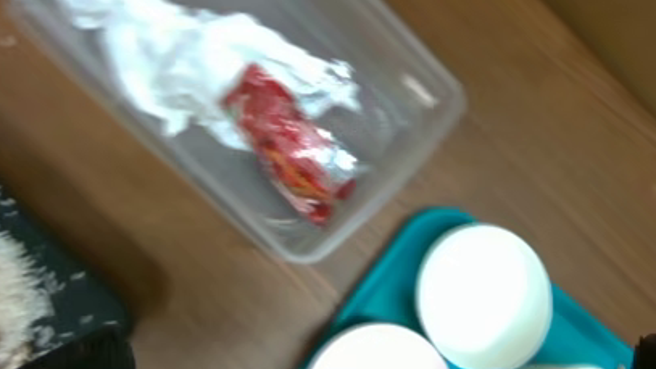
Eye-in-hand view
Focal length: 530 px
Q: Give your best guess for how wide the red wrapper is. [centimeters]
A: 5.1 centimeters.
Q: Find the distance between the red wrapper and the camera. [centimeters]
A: 43.3 centimeters.
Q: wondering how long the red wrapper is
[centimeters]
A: 12.4 centimeters.
